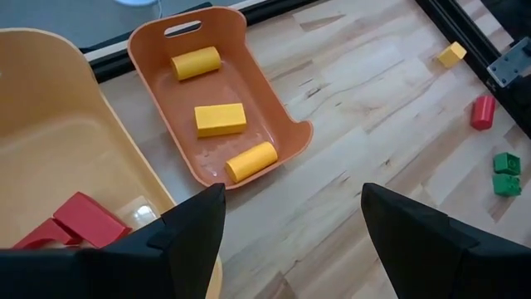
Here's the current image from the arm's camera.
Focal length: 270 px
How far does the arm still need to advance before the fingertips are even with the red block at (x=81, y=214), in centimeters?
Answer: 12.4 centimeters
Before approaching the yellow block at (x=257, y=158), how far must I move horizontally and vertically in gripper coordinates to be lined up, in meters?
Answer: 0.023 meters to the left, 0.063 meters down
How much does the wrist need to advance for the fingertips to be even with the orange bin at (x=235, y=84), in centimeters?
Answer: 29.3 centimeters
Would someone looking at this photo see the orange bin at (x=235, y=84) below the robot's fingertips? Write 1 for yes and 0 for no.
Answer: 0
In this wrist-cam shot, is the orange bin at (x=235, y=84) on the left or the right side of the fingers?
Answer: left
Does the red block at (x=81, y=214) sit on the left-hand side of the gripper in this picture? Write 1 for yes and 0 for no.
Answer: 1
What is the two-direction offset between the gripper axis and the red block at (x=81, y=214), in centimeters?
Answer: 19.1 centimeters to the left, 8.9 centimeters down
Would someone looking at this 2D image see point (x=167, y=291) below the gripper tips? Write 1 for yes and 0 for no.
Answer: 1
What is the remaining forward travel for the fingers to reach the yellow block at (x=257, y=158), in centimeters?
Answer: 20.8 centimeters
